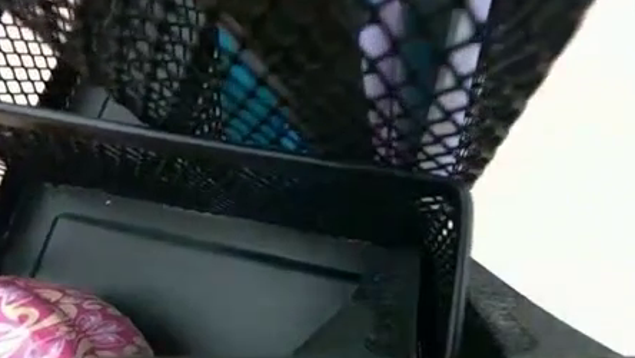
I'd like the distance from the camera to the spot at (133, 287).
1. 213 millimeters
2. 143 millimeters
2
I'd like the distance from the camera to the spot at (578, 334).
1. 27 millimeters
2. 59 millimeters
2
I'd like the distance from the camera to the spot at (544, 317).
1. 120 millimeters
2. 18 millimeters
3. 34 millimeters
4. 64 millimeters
4
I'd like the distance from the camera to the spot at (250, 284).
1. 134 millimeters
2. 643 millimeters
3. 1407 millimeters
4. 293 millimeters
1
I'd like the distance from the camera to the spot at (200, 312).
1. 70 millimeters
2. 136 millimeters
2
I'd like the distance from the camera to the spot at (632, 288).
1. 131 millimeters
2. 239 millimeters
1
